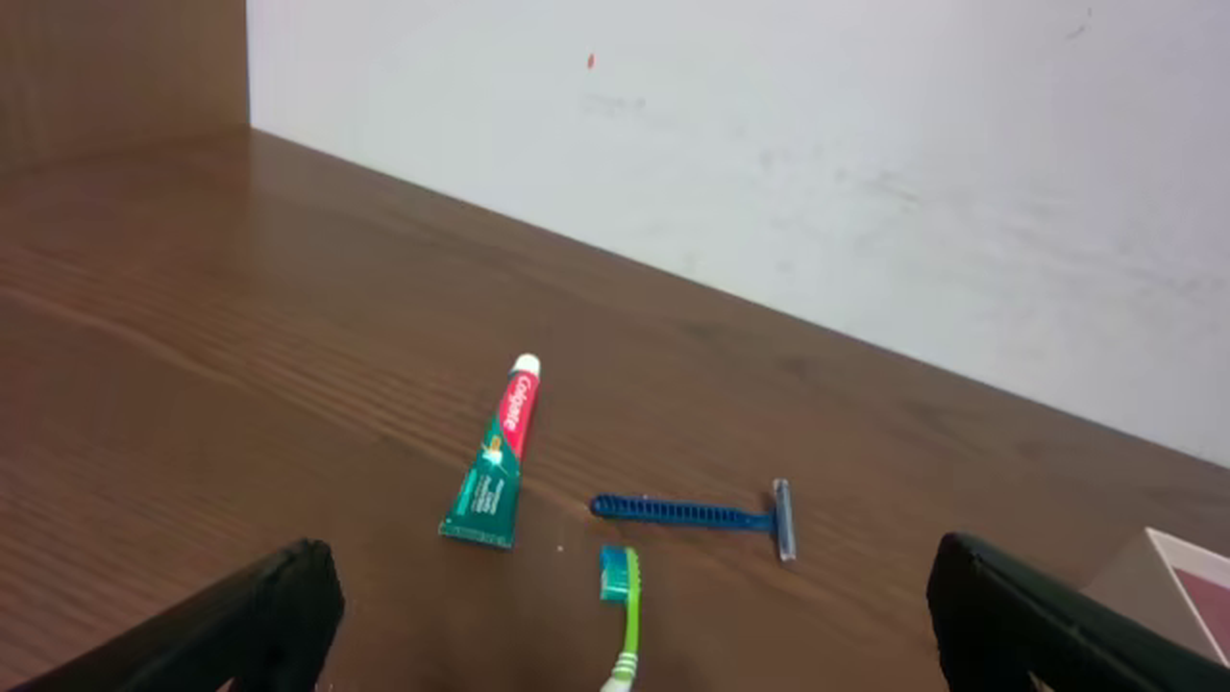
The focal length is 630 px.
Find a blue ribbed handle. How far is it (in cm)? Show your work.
Pixel: (608, 506)
Opposite edges: (590, 504), (774, 523)
Size in the image = √((774 - 590)² + (523 - 504)²) = 185 px
Real size ≈ 10.6 cm
Depth = focal length · real size / size in the image = 630 · 10.6 / 185 = 36.1 cm
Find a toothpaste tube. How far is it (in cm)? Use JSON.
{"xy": [481, 519], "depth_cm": 29.7}
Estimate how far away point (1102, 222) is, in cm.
51.3
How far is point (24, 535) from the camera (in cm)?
24.4
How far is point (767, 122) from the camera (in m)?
0.541
